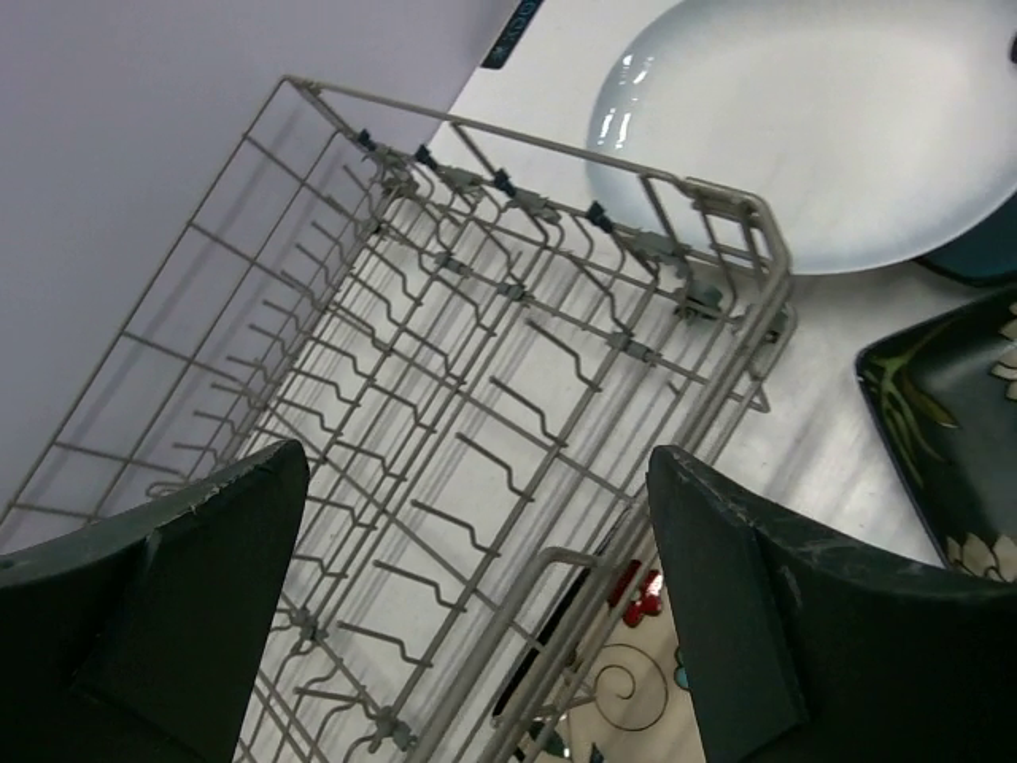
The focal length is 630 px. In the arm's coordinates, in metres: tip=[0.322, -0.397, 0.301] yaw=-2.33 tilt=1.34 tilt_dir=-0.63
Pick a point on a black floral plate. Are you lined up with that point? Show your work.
Black floral plate: pixel (938, 380)
Spot straight below the gripper: (711, 583)
Gap right in the picture ≈ 0.139 m
Gap up in the picture ≈ 0.100 m
Picture right, in the arm's axes = (cos(yaw), sin(yaw)) = (cos(-2.33), sin(-2.33)) = (-0.688, -0.725)
Picture up, in the arm's axes = (-sin(yaw), cos(yaw)) = (0.725, -0.688)
Move = gap right × picture right + gap up × picture up = 0.139 × (-0.688, -0.725) + 0.100 × (0.725, -0.688) = (-0.023, -0.170) m
Target = tip + move = (0.322, -0.397) + (-0.023, -0.170) = (0.299, -0.567) m
Length of the move = √((-0.023)² + (-0.170)²) = 0.172 m
Lined up (within 0.02 m)? 0.172 ≥ 0.02, so no
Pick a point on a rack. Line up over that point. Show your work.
Rack: pixel (479, 350)
Spot straight below the gripper: (711, 583)
Gap right in the picture ≈ -0.155 m
Gap up in the picture ≈ 0.188 m
Picture right, in the arm's axes = (cos(yaw), sin(yaw)) = (cos(-2.33), sin(-2.33)) = (-0.688, -0.725)
Picture up, in the arm's axes = (-sin(yaw), cos(yaw)) = (0.725, -0.688)
Move = gap right × picture right + gap up × picture up = -0.155 × (-0.688, -0.725) + 0.188 × (0.725, -0.688) = (0.243, -0.017) m
Target = tip + move = (0.322, -0.397) + (0.243, -0.017) = (0.565, -0.414) m
Length of the move = √(0.243² + (-0.017)²) = 0.244 m
Already lined up (within 0.02 m)? 0.244 ≥ 0.02, so no
